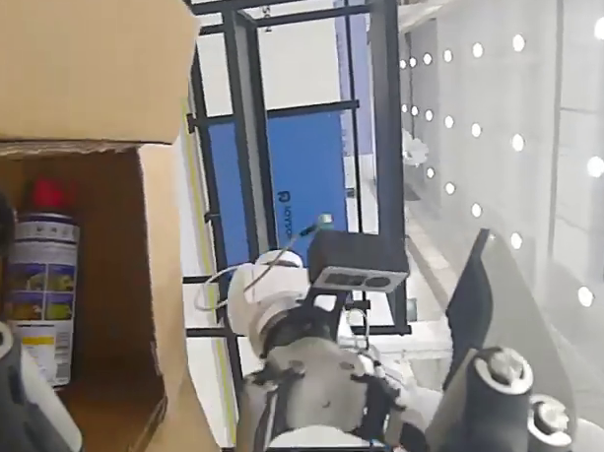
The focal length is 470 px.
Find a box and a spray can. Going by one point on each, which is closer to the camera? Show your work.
Box: at (75, 45), depth ≈ 21.9 cm
Spray can: at (40, 288), depth ≈ 41.6 cm
Compare the depths: 21.9 < 41.6
Answer: box
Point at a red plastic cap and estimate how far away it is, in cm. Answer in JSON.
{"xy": [53, 197], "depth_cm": 45.7}
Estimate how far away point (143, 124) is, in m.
0.339
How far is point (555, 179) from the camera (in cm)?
570.6
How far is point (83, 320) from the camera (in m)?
0.477
